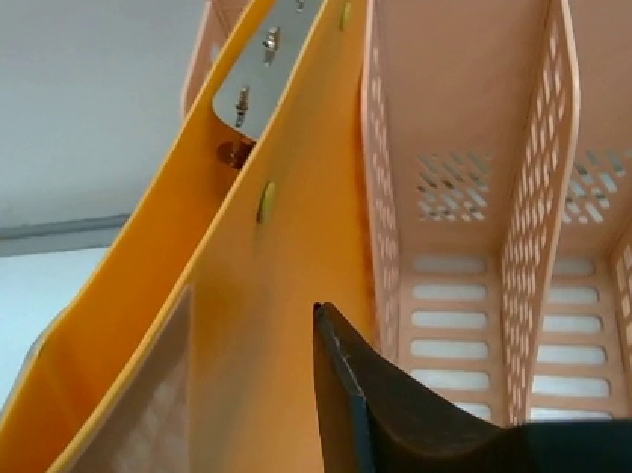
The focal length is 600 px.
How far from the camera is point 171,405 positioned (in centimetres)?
11.2

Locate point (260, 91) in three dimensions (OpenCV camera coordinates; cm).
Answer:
(-1.5, -4.0, 16.4)

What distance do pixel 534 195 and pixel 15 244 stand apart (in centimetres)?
50.0

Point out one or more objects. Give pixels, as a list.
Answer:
- orange folder (271, 327)

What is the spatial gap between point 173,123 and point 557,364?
340 millimetres

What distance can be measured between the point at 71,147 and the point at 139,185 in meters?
0.070

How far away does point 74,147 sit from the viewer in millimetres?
484

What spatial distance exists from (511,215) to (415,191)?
0.215ft

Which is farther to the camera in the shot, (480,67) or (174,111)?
(174,111)

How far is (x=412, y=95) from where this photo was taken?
0.334 metres

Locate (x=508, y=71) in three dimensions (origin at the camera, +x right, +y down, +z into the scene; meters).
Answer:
(0.098, -0.084, 0.313)

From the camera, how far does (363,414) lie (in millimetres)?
81

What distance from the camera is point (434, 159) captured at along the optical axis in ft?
1.258

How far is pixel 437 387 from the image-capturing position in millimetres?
447

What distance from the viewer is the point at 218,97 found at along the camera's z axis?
160mm

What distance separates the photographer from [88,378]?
0.318 ft

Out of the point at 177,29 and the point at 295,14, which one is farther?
the point at 177,29

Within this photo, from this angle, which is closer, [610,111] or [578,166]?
[610,111]
